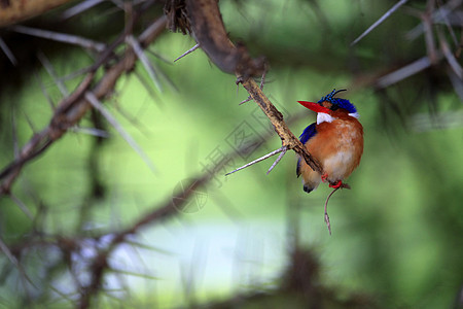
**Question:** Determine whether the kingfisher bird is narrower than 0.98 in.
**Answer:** no

